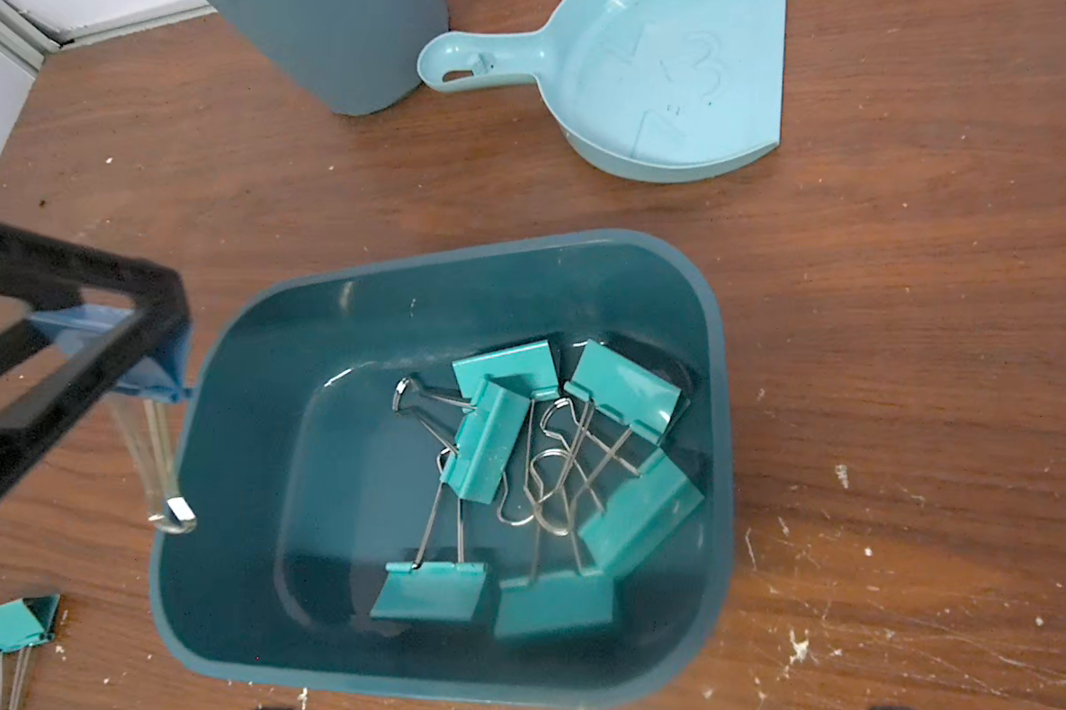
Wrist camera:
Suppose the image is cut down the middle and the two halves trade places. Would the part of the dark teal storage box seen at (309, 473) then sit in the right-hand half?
Yes.

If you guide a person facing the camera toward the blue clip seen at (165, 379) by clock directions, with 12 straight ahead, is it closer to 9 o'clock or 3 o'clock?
3 o'clock.

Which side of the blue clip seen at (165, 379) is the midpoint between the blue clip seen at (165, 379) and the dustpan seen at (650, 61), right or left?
Right.

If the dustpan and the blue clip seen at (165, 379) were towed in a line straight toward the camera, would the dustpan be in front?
No.

